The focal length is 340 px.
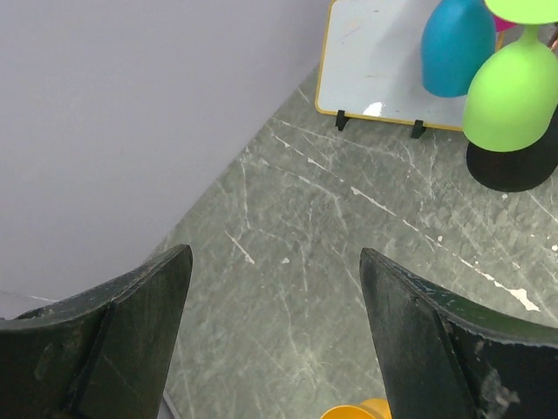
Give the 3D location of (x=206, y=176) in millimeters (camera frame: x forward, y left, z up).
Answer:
(754, 159, 77)

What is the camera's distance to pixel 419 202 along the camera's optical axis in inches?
22.01

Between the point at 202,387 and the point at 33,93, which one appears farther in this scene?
the point at 202,387

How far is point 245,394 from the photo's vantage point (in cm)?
55.7

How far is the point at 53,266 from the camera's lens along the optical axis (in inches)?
25.09

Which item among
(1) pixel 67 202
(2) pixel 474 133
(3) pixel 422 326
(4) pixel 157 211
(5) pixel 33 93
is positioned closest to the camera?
(3) pixel 422 326

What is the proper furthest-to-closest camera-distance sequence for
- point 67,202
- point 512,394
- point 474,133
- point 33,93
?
point 67,202, point 33,93, point 474,133, point 512,394

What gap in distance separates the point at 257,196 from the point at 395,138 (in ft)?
0.947

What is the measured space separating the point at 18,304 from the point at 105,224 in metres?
0.196

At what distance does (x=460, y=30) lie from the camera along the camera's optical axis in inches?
13.73

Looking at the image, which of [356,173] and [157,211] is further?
[157,211]

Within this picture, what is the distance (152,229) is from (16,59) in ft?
1.272

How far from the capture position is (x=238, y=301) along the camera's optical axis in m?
0.630

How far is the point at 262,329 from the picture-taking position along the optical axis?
589mm

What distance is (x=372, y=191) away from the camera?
1.973 feet

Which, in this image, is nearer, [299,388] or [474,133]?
[474,133]

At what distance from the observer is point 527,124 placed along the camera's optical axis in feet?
1.072

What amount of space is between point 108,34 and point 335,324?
551 millimetres

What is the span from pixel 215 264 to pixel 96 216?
24.2 cm

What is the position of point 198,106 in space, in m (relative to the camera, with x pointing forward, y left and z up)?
(0.645, 0.151, 0.200)

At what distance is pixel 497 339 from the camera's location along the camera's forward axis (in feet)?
0.197

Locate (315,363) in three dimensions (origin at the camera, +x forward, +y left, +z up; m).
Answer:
(0.531, -0.058, -0.237)

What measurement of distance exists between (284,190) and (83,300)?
0.600 m
